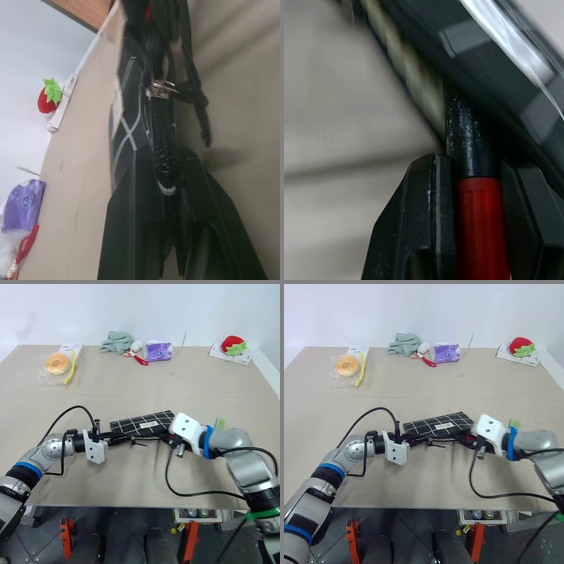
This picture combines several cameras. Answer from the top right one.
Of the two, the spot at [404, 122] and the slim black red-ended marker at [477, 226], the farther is the spot at [404, 122].
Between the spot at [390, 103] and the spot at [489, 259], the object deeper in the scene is the spot at [390, 103].
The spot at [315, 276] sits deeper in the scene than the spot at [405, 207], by 1.6 inches.
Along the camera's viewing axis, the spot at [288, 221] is 4.3 inches out.
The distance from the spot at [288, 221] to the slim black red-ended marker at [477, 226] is 2.9 inches.
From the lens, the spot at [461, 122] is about 3.6 inches away.
